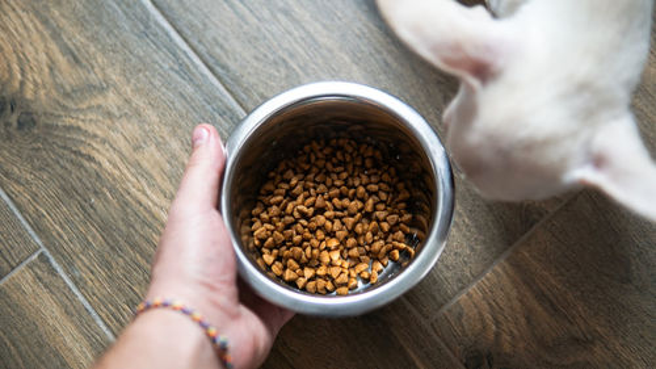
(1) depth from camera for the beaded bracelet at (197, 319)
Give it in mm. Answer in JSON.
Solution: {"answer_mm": 530}
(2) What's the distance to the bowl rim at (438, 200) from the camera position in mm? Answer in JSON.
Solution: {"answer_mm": 540}
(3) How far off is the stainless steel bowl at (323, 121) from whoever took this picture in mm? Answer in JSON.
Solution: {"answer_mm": 600}
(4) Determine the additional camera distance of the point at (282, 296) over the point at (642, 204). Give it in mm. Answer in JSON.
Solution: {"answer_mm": 89}
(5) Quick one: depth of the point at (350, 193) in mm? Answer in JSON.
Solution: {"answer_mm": 611}
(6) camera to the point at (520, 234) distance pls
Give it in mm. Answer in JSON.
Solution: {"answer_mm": 636}
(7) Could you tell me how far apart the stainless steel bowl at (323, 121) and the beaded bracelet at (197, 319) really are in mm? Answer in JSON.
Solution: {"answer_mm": 168}
